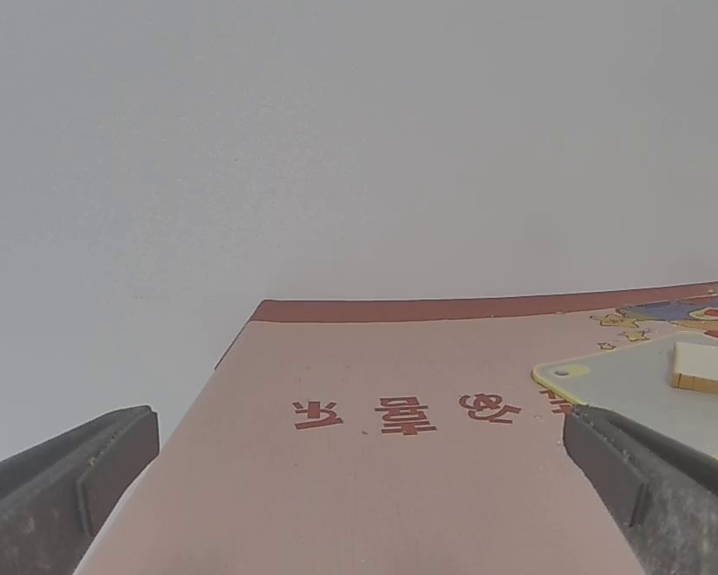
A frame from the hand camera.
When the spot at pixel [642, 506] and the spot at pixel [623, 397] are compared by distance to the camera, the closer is the spot at pixel [642, 506].
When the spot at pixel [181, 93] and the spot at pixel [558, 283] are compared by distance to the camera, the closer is the spot at pixel [181, 93].
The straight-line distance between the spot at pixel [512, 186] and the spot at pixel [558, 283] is 0.184 meters.
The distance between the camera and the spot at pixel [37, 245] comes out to 0.661 meters.
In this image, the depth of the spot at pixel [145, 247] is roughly 0.671 meters.
